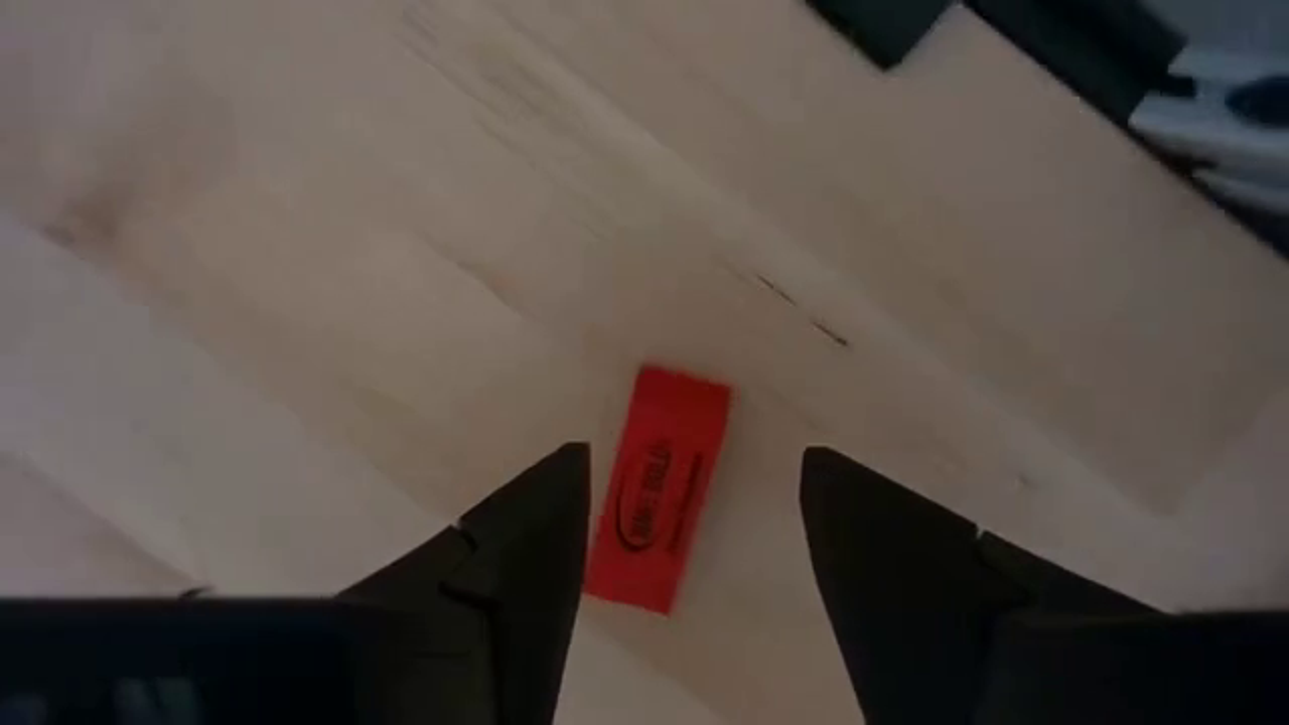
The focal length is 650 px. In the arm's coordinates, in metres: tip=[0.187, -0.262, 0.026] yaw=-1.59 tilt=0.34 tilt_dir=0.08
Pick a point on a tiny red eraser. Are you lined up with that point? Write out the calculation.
Tiny red eraser: pixel (669, 450)
Going straight down, the gripper lands at: (701, 458)
Offset right in the picture ≈ -0.007 m
Offset up in the picture ≈ 0.002 m
Picture right, in the arm's axes = (cos(yaw), sin(yaw)) = (cos(-1.59), sin(-1.59)) = (-0.019, -1.000)
Picture up, in the arm's axes = (-sin(yaw), cos(yaw)) = (1.000, -0.019)
Move = offset right × picture right + offset up × picture up = -0.007 × (-0.019, -1.000) + 0.002 × (1.000, -0.019) = (0.002, 0.007) m
Goal = tip + move = (0.187, -0.262) + (0.002, 0.007) = (0.189, -0.255) m
Length of the move = √(0.002² + 0.007²) = 0.007 m
Lined up (within 0.02 m)? 0.007 < 0.02, so yes
